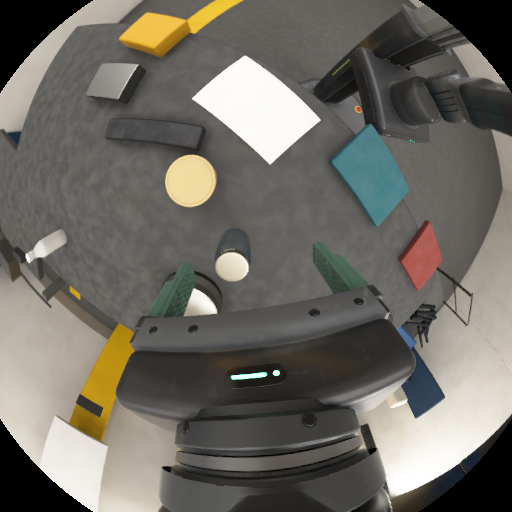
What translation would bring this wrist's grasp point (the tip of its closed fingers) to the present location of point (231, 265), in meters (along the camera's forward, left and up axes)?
(0.180, 0.043, -0.013)

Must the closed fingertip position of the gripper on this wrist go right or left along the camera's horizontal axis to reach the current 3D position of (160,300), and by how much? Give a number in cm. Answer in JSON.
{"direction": "left", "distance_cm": 6.2}

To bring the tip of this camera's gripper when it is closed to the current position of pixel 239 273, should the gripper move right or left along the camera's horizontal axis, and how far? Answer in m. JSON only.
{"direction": "left", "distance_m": 0.029}

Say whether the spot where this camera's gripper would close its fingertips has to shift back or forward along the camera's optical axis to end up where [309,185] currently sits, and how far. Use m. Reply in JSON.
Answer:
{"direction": "forward", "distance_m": 0.254}

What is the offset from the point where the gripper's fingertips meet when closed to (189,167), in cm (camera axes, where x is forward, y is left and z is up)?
(14.2, 12.4, 17.5)

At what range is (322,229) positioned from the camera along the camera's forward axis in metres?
0.470

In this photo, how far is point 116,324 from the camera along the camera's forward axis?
1.660 metres

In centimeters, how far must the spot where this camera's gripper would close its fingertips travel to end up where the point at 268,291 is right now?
40.1

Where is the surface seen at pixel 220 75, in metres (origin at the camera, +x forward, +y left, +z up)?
(0.277, 0.084, 0.429)

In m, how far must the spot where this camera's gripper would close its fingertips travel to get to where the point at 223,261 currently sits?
0.185

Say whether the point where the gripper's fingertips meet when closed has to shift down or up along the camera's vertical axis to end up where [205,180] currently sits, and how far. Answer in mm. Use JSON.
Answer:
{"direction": "up", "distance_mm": 149}

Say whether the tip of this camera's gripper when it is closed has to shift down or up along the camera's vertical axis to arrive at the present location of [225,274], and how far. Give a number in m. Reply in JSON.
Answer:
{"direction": "down", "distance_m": 0.031}

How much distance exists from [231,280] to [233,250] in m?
0.062

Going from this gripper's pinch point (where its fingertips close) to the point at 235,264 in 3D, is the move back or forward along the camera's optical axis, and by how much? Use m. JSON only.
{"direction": "forward", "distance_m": 0.180}

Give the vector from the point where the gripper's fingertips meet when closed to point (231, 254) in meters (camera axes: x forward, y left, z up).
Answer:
(0.170, 0.042, 0.008)

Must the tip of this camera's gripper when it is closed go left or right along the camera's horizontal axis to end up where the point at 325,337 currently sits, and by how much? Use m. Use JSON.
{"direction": "right", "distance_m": 0.027}

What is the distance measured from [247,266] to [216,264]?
0.059 m

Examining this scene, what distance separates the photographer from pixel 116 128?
0.916 feet

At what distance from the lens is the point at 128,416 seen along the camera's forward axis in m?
1.025

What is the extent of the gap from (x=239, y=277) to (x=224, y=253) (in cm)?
5.8
